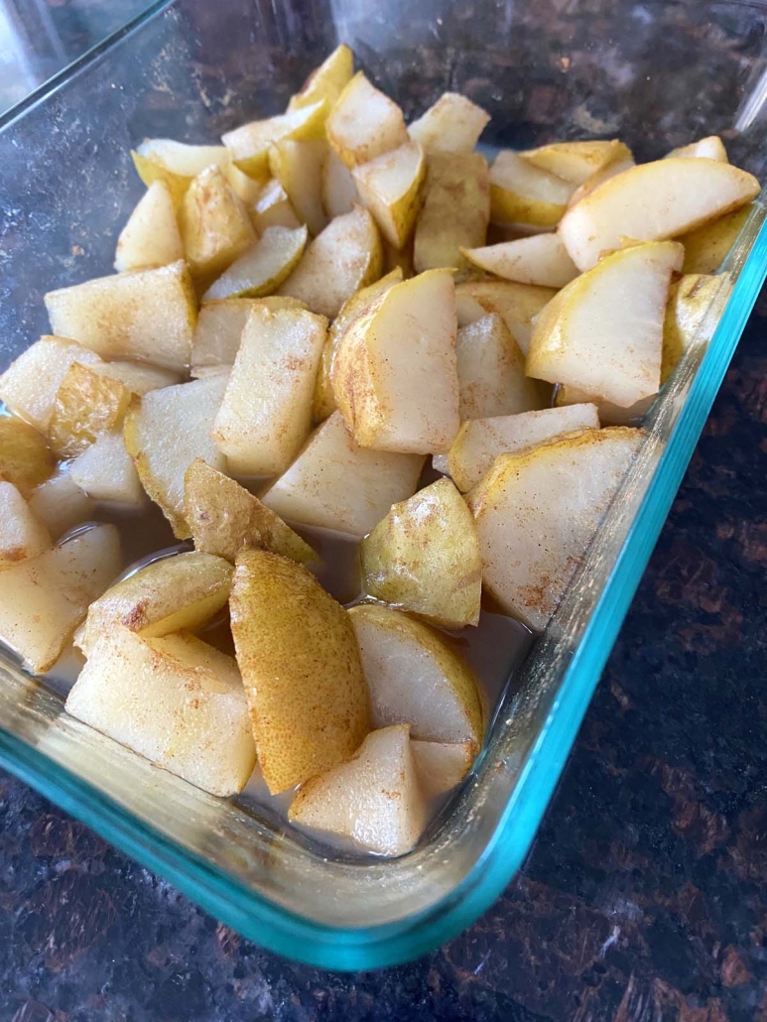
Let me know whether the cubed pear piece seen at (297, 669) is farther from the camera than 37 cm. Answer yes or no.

No

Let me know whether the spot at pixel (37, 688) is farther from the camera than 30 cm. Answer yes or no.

No

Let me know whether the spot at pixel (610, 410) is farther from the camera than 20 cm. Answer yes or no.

Yes

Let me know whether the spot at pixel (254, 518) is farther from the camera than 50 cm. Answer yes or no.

No

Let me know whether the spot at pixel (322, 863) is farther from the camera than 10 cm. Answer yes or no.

Yes

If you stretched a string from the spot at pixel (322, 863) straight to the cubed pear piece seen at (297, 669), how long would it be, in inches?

1.4 in

